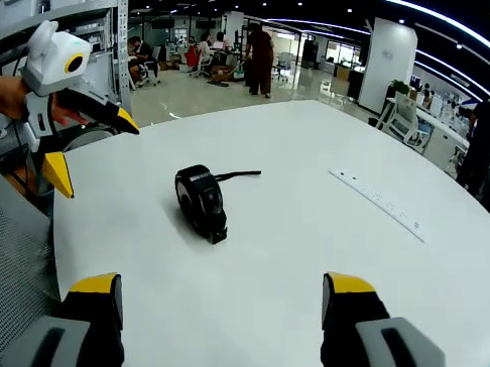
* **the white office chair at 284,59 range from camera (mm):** 5049
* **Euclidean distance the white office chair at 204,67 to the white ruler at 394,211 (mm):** 5394
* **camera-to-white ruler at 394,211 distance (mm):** 357
